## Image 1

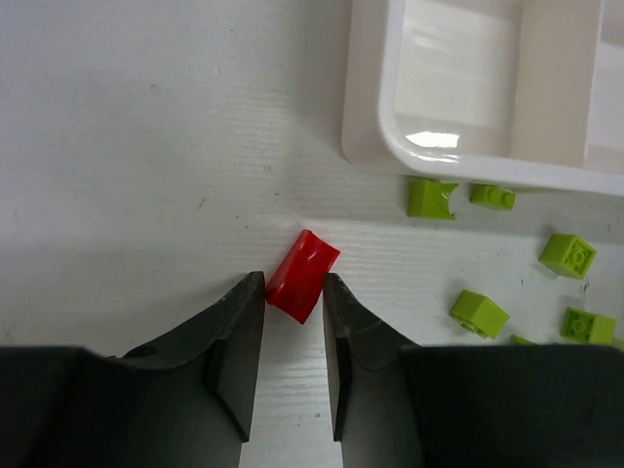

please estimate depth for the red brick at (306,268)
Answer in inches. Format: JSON {"value_in": 5.8}
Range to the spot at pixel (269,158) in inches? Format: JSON {"value_in": 5.9}
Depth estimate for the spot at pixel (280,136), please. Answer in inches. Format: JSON {"value_in": 6.0}
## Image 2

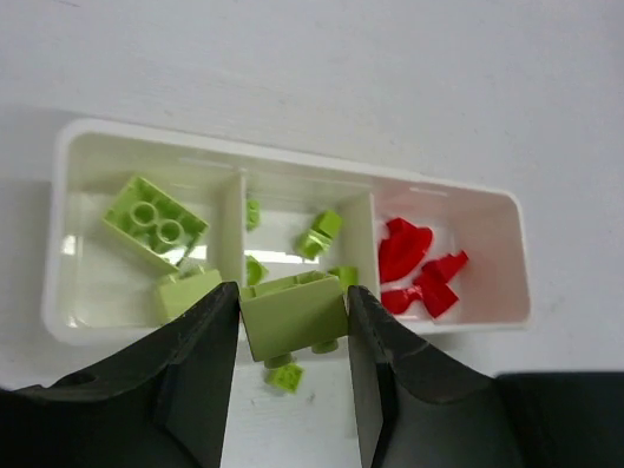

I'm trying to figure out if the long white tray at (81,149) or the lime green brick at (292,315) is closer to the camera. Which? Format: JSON {"value": "lime green brick"}
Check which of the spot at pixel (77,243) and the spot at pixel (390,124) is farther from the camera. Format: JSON {"value": "spot at pixel (390,124)"}
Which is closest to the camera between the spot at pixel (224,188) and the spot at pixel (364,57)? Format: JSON {"value": "spot at pixel (224,188)"}
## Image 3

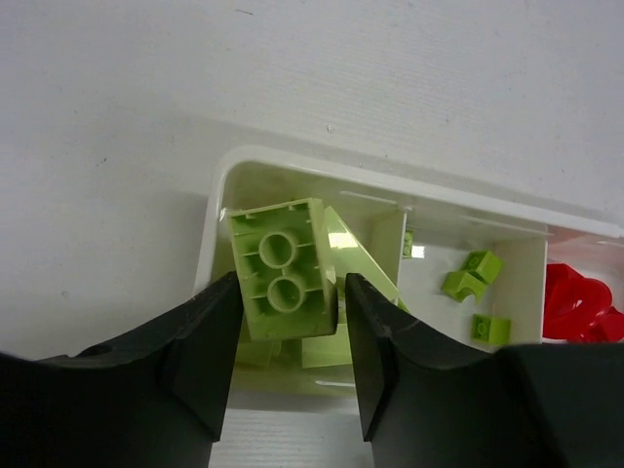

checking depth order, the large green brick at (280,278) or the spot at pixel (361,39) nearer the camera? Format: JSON {"value": "large green brick at (280,278)"}
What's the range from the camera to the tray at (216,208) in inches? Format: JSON {"value_in": 5.6}
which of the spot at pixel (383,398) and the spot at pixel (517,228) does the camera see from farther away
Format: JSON {"value": "spot at pixel (517,228)"}
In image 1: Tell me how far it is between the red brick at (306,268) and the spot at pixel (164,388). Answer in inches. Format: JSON {"value_in": 4.0}
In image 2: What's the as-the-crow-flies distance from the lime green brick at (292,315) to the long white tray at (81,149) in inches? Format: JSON {"value_in": 5.4}
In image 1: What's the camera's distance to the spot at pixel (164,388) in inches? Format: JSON {"value_in": 1.8}
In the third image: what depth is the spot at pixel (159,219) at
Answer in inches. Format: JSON {"value_in": 7.6}
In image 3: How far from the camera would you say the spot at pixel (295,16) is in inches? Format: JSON {"value_in": 8.8}
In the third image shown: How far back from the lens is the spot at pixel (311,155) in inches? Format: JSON {"value_in": 8.6}
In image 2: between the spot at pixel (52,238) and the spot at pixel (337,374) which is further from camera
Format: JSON {"value": "spot at pixel (337,374)"}
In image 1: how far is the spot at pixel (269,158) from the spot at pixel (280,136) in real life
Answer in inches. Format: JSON {"value_in": 0.4}
